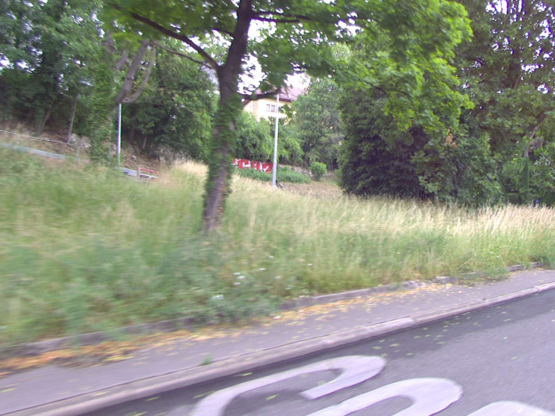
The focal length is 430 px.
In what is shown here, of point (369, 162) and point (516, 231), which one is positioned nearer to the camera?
point (516, 231)

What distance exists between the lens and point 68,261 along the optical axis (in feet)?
19.5

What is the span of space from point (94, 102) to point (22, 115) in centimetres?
2091

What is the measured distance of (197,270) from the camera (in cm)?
648

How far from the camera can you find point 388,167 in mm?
28238

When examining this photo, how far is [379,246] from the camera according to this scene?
8.15 meters

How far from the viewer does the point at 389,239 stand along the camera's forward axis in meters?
8.59

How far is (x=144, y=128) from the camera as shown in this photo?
47181 millimetres

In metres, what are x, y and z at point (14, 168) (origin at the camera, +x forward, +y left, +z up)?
(15.53, 9.05, 1.31)

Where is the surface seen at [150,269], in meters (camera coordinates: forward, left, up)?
(5.74, 1.65, -0.78)

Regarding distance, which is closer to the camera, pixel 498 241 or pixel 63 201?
pixel 498 241

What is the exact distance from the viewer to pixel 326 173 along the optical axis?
68.8 metres

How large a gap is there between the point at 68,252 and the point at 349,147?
25.8 metres

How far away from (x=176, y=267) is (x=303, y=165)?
203ft

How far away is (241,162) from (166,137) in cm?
1694

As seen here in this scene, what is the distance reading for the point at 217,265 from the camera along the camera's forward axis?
684 centimetres

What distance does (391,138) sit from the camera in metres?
23.8

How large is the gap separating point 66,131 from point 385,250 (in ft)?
123

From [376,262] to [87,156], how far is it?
16123mm

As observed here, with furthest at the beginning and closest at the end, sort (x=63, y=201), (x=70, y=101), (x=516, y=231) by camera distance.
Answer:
(x=70, y=101) → (x=63, y=201) → (x=516, y=231)

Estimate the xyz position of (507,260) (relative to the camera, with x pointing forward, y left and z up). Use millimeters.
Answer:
(10010, -5600, -1238)

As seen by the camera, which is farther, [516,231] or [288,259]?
[516,231]

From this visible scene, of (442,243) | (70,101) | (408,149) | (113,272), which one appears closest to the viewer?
(113,272)
